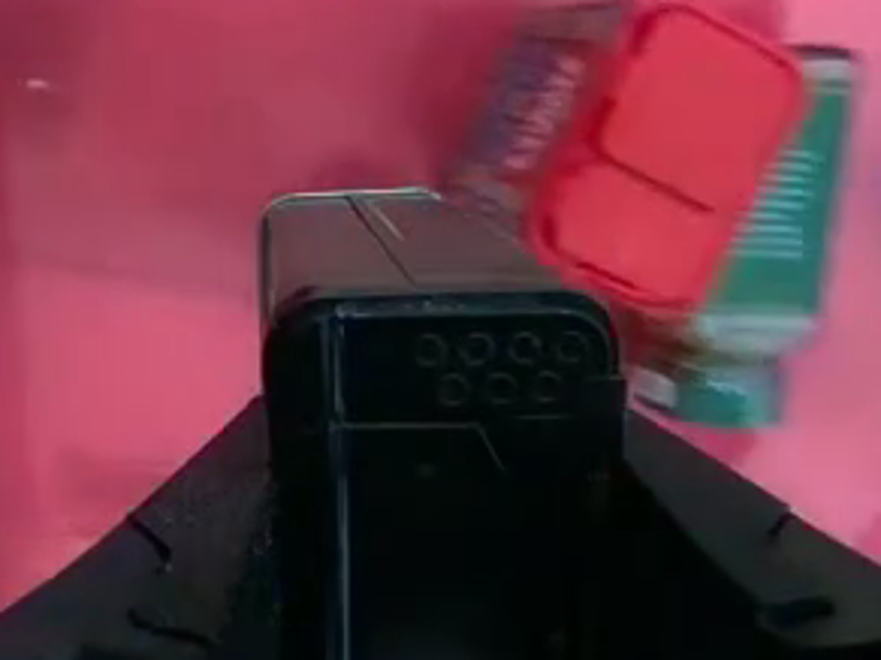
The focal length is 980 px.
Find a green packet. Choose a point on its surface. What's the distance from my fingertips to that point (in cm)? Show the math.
Where the fingertips would meet: pixel (418, 433), depth ≈ 11.0 cm
Green packet: pixel (713, 387), depth ≈ 27.5 cm
Ahead = object depth - fingertip depth = 27.5 - 11.0 = 16.5 cm
Right of the fingertips ≈ 9.9 cm
Down from the fingertips ≈ 1.6 cm
Total distance = √(ahead² + right² + down²) = √(16.5² + 9.9² + 1.6²) = 19.3 cm
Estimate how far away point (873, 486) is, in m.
0.281
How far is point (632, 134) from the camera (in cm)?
21.0
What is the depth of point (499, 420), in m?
0.083
